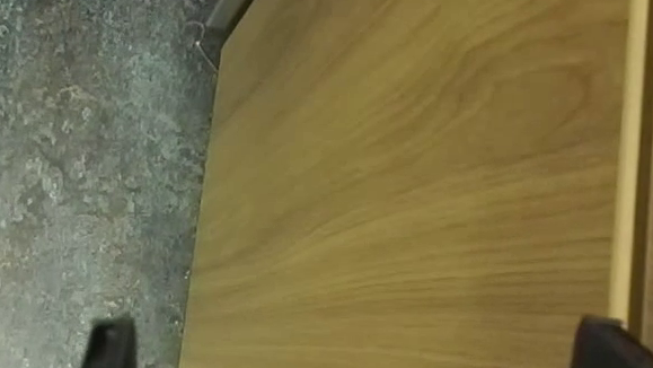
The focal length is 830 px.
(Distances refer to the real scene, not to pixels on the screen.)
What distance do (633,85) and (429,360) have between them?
4.63 inches

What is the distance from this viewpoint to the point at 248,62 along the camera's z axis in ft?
2.22

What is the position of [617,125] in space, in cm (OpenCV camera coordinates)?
(7.5, -1.5, 23.4)

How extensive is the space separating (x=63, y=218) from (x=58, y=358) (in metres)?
0.14

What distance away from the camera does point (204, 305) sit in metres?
0.67

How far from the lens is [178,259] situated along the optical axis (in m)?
0.84

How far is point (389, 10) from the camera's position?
1.346 ft

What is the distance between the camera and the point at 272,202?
20.82 inches

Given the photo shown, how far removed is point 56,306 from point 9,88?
228mm

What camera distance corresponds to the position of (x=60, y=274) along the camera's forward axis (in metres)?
0.80

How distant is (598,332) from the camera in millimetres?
159

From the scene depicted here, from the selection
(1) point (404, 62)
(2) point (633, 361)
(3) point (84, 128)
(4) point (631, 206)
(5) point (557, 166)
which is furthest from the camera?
(3) point (84, 128)

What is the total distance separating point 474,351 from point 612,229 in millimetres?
69

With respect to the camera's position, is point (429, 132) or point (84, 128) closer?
point (429, 132)

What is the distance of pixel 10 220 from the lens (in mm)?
790

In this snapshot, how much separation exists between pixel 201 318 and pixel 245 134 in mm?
158

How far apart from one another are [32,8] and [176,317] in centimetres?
35.4

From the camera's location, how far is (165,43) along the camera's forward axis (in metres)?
0.88

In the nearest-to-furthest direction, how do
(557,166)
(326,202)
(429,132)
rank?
(557,166) → (429,132) → (326,202)

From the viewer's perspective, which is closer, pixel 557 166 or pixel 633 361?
pixel 633 361

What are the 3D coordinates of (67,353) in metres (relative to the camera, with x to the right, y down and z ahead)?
(-0.256, 0.168, 0.785)

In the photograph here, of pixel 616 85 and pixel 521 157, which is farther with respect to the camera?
pixel 521 157

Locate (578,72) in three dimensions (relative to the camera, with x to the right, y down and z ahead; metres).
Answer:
(0.070, -0.031, 0.255)
